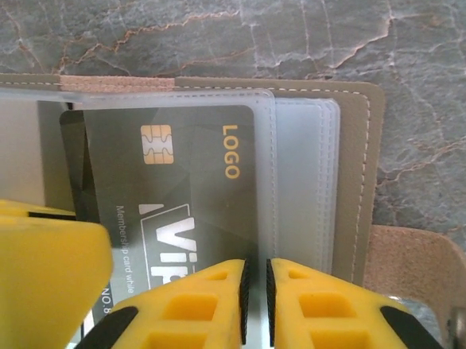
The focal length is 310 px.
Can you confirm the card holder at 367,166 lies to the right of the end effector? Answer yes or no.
Yes.

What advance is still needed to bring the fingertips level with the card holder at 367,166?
Something like 0.6 cm.

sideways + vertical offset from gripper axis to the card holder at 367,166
Move the gripper 3.0 cm to the right and 3.3 cm up.

